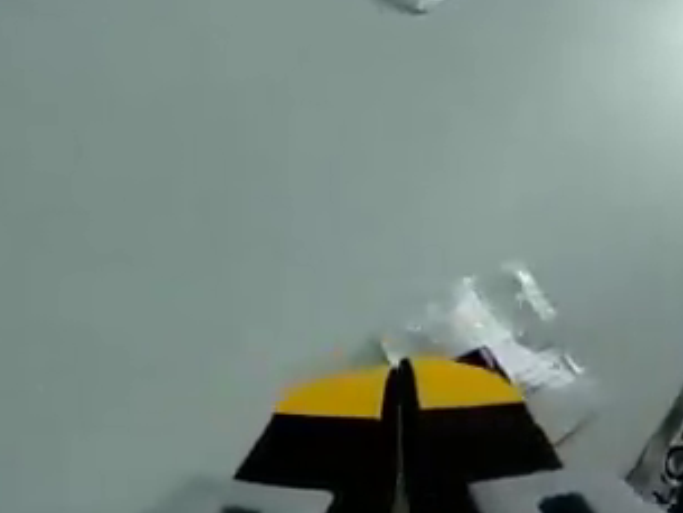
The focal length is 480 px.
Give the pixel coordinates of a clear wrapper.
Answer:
[478, 321]

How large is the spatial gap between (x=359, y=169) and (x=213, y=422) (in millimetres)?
108

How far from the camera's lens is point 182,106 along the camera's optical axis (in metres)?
0.201

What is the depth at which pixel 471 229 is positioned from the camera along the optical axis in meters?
0.168

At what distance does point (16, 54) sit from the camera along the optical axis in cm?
22.8

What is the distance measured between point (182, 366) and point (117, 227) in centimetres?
6.3

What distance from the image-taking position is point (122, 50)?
8.74 inches

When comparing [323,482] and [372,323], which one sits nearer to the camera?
[323,482]

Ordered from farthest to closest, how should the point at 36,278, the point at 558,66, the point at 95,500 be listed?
1. the point at 558,66
2. the point at 36,278
3. the point at 95,500

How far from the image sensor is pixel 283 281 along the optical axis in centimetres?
16.2

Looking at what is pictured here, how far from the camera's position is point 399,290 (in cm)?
15.9

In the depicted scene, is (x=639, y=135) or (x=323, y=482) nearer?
(x=323, y=482)

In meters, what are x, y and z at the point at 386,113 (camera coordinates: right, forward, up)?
(0.019, 0.194, 0.061)

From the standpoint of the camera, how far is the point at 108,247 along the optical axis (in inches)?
6.68

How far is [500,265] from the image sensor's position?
0.528ft

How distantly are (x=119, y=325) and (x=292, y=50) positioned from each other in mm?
150

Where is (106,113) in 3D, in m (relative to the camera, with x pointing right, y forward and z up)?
(-0.115, 0.201, 0.062)

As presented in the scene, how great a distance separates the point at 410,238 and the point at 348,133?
0.178 ft
